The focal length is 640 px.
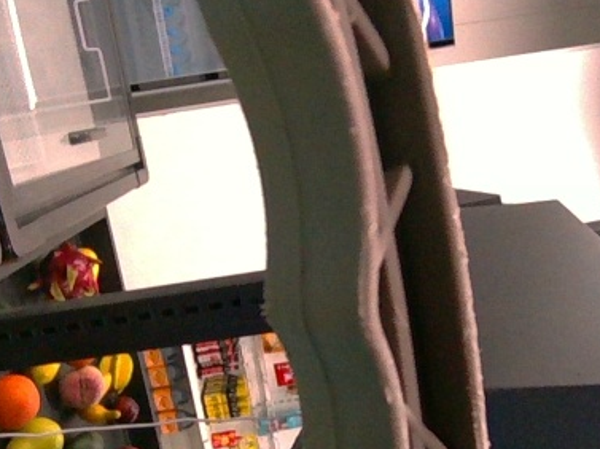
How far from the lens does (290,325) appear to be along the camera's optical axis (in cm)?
6.3

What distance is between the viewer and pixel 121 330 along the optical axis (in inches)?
26.04

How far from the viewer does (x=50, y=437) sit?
1.00 metres

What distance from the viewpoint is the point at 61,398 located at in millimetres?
1198

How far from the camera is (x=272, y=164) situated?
0.209 ft

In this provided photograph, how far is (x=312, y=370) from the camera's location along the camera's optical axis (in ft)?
0.20

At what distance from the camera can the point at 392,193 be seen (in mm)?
63

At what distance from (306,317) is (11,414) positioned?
99.4 centimetres

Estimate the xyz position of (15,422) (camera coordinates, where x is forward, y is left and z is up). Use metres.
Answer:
(0.924, 0.423, -0.294)

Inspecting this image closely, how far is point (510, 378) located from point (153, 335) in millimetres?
474

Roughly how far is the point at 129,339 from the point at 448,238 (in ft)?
2.11

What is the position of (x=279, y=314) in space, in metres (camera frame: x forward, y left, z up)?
(0.064, 0.002, -0.009)

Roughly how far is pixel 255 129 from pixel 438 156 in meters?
0.02

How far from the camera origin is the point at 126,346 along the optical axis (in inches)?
26.26

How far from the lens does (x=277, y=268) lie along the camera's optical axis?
0.210 ft

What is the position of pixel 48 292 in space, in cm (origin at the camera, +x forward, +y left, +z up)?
(121.3, 48.0, -13.0)
